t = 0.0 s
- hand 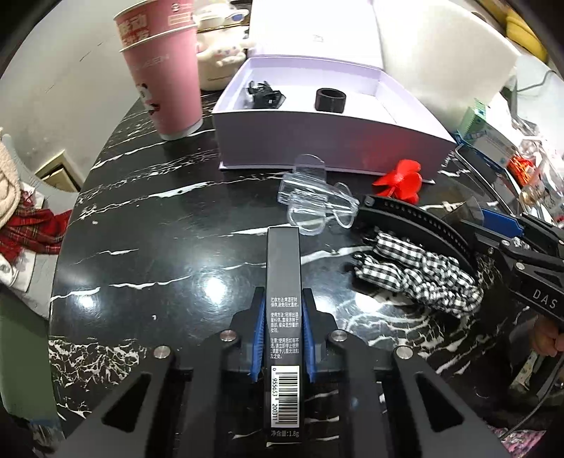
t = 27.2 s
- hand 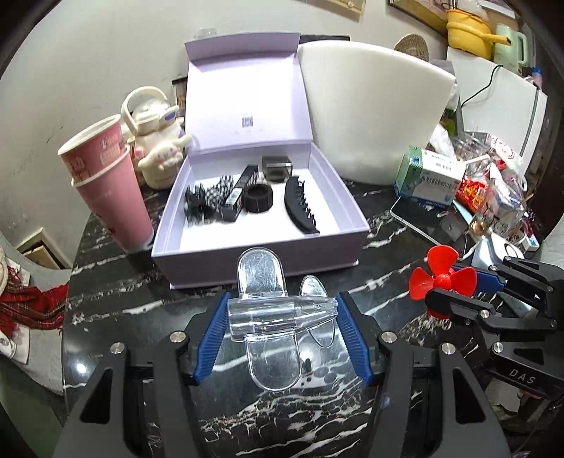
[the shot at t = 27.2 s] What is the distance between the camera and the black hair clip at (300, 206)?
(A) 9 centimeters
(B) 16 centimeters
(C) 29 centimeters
C
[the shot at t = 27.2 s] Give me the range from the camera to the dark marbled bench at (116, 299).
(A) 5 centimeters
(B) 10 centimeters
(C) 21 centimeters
C
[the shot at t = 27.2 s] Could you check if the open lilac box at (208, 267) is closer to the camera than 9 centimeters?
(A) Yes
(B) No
B
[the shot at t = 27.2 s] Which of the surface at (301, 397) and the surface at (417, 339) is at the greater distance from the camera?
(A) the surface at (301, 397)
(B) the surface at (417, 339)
B
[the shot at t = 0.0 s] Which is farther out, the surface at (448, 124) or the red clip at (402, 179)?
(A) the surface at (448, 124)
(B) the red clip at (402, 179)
A
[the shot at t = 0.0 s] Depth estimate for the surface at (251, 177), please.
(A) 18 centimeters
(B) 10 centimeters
A
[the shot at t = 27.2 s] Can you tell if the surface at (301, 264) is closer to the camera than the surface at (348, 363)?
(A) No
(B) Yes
A
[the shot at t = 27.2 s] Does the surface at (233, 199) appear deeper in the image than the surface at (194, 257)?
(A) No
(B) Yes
B
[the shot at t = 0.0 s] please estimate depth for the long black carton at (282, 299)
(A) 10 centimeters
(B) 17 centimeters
A
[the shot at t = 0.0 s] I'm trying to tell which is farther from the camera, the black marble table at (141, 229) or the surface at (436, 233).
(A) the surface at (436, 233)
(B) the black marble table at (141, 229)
B
